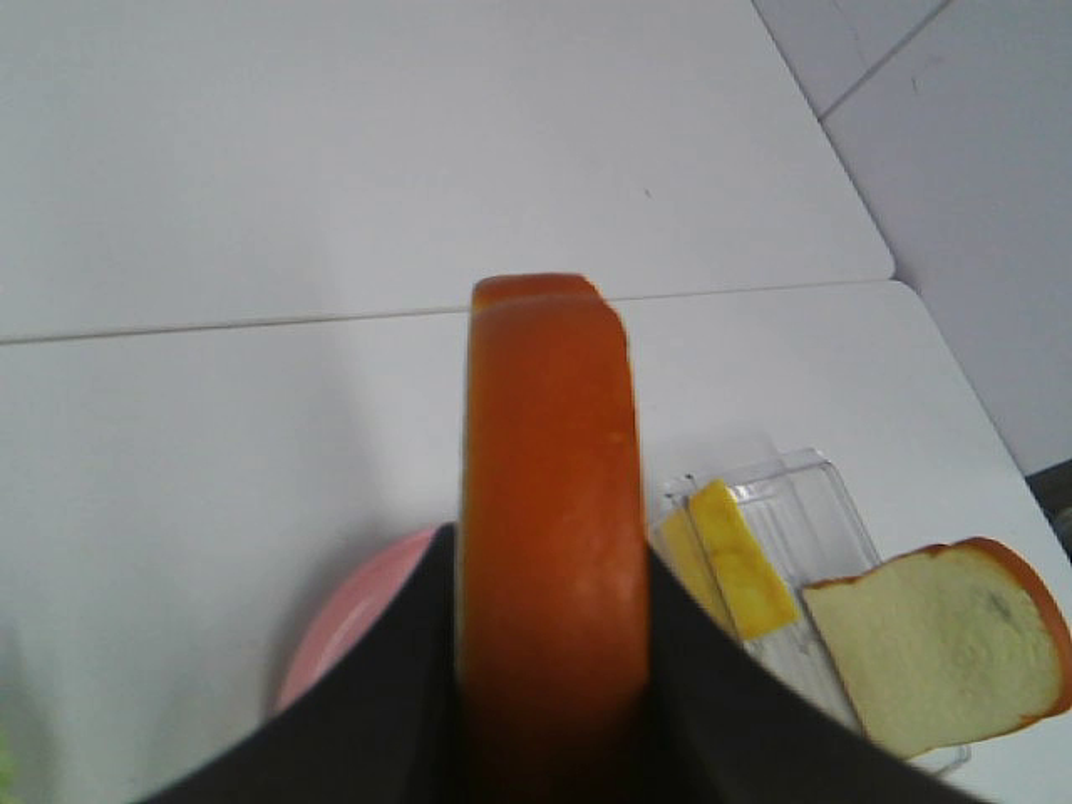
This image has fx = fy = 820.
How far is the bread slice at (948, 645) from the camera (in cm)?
48.1
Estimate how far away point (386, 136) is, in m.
0.56
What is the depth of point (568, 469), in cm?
7.9
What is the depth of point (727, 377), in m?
0.60
